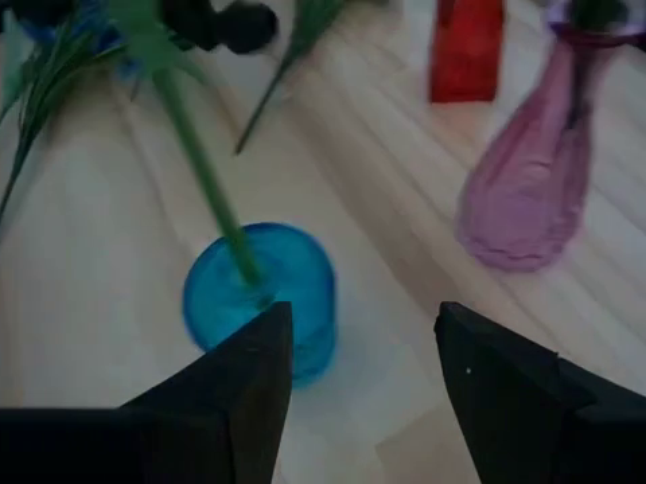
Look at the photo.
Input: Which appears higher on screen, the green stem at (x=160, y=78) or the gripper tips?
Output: The green stem at (x=160, y=78)
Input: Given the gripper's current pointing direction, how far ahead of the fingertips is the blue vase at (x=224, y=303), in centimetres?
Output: Around 6.7 cm
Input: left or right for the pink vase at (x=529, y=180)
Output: Right
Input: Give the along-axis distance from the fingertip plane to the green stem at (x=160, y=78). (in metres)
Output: Around 0.046 m
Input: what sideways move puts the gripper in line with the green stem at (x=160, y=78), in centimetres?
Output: 6.2 cm left
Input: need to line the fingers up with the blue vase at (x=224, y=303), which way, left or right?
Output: Left
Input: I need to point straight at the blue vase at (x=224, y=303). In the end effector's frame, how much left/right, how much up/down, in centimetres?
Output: 5.5 cm left and 3.2 cm down
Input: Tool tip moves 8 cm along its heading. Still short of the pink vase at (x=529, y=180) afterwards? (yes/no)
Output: Yes
